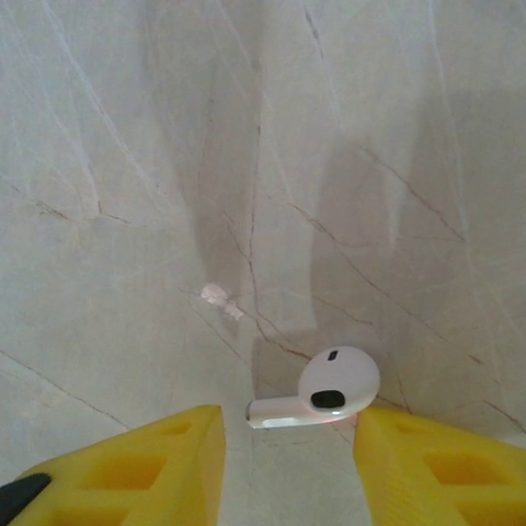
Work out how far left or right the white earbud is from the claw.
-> right by 0.8 cm
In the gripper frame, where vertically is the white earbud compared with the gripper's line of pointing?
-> up by 1.7 cm
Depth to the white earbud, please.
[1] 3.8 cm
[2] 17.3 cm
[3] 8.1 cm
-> [3] 8.1 cm
